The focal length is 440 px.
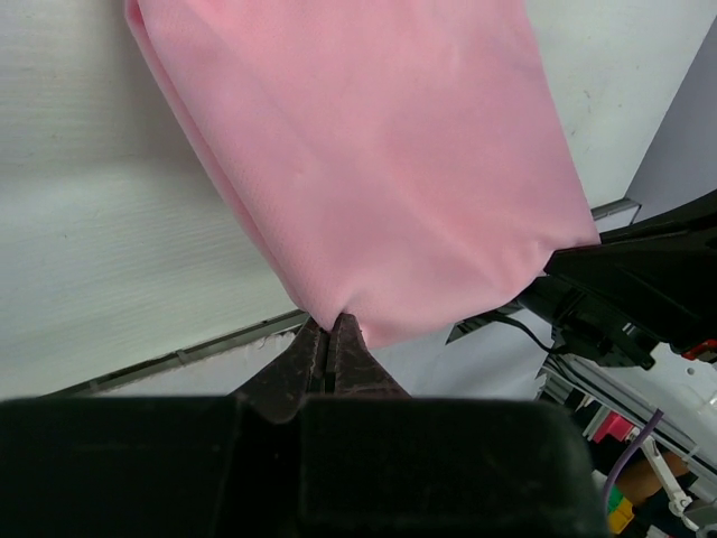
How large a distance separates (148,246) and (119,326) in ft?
0.160

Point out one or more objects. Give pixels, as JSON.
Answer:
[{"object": "cloth", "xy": [370, 157]}]

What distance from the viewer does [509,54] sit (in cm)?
24.2

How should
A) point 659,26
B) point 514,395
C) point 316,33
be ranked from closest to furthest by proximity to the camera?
1. point 316,33
2. point 659,26
3. point 514,395

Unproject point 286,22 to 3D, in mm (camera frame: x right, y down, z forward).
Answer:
(-27, -106, 184)

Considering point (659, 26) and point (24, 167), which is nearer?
point (24, 167)

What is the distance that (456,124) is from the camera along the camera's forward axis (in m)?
0.222

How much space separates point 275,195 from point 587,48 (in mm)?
357

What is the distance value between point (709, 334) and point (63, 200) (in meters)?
0.319

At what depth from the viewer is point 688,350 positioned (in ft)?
0.784

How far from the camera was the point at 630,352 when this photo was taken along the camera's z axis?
0.411 m

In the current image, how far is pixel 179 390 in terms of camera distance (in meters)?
0.278

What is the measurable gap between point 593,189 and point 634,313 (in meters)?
0.338

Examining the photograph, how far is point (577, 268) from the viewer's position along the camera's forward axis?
0.812 feet

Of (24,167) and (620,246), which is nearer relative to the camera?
(24,167)

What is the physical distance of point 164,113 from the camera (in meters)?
0.190

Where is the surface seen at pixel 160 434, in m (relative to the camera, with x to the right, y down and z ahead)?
(-0.014, 0.012, 0.033)

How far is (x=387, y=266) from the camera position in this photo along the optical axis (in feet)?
0.550
